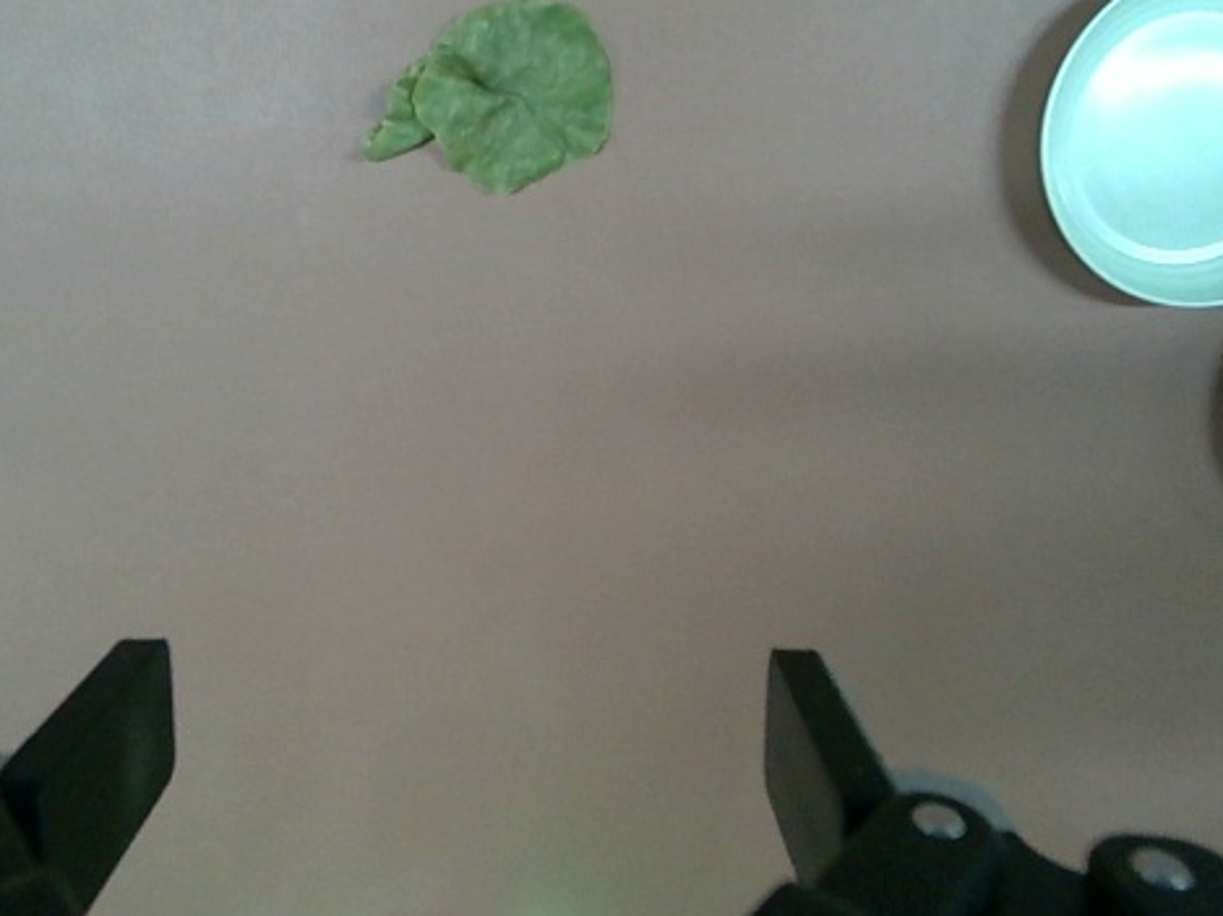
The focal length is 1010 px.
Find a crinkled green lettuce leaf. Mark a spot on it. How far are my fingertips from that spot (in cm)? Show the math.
Where the fingertips would meet: at (471, 699), depth ≈ 16.4 cm
Crinkled green lettuce leaf: at (512, 90), depth ≈ 58.2 cm
Ahead = object depth − fingertip depth = 58.2 − 16.4 = 41.8 cm
Right of the fingertips ≈ -0.3 cm
Down from the fingertips ≈ -19.2 cm
Distance = √(ahead² + right² + down²) = √(41.8² + (-0.3)² + (-19.2)²) = 46.0 cm
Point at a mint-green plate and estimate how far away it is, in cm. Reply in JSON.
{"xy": [1200, 123], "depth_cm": 58.4}
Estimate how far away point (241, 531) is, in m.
0.638
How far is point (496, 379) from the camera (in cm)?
62.0
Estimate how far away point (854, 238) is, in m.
0.604
